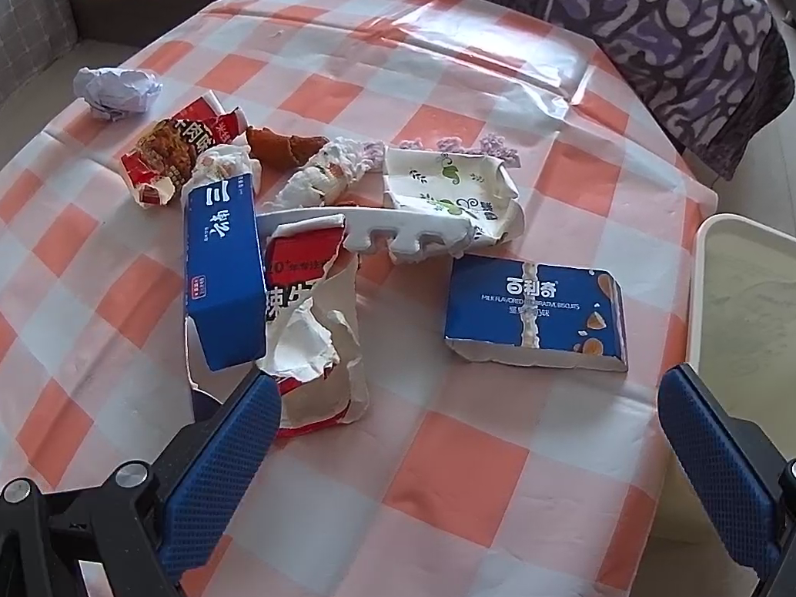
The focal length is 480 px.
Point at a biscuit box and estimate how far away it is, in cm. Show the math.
Position in the image: (515, 312)
Edge pixels: (447, 305), (624, 322)
Span in pixels = √((624 − 447)² + (322 − 305)²) = 178 px
True span ≈ 9.8 cm
Distance = focal length × true span / span in pixels = 480 × 9.8 / 178 = 26.4 cm
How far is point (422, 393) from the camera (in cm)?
23.7
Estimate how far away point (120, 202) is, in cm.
29.5
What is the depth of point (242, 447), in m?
0.085
